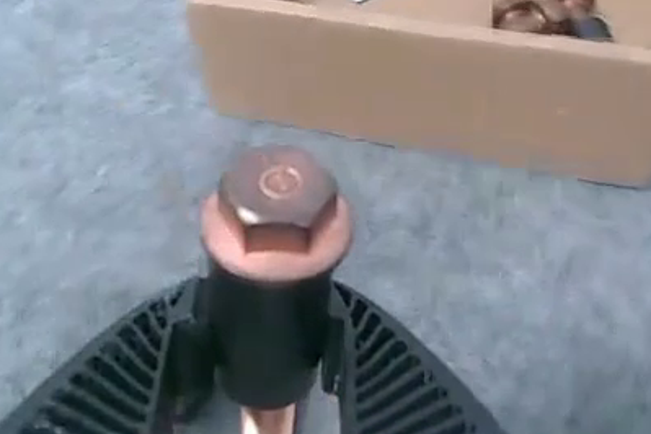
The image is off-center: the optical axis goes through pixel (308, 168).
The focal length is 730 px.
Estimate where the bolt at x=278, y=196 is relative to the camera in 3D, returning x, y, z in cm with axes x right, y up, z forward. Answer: (-0.4, -0.4, 10.9)
